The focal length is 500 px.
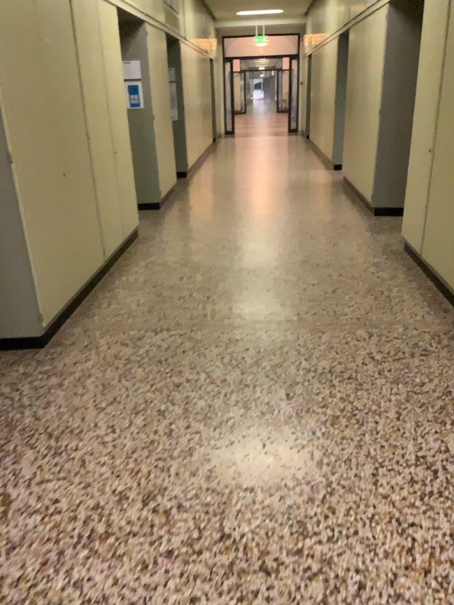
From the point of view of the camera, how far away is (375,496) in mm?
1916

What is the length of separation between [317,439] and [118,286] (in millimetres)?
2360

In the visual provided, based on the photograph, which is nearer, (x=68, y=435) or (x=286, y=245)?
(x=68, y=435)

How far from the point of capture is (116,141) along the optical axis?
4.76m

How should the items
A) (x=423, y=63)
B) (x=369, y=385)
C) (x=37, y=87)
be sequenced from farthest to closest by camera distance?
1. (x=423, y=63)
2. (x=37, y=87)
3. (x=369, y=385)

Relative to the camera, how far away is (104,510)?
190 centimetres

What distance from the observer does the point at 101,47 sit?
14.0ft

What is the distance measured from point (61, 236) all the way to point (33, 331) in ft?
2.32

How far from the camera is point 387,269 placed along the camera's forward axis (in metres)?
4.21

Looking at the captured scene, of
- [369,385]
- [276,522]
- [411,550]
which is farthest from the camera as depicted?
[369,385]

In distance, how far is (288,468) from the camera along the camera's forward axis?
2.08 meters

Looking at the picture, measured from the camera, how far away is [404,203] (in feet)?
14.3

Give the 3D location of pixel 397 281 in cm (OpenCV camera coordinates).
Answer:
(134, -11, 396)

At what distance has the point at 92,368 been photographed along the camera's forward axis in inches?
113

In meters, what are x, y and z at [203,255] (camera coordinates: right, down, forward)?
(-0.21, -0.38, 4.72)

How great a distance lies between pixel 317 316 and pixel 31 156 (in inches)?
80.5

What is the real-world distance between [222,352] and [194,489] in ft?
3.65

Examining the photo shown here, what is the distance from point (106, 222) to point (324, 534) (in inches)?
131

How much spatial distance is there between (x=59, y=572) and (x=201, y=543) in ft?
1.56

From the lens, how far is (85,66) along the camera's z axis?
385 cm

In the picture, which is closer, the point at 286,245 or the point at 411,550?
the point at 411,550

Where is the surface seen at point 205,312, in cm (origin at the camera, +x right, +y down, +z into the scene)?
(-14, 11, 355)

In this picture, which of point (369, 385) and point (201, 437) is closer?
point (201, 437)
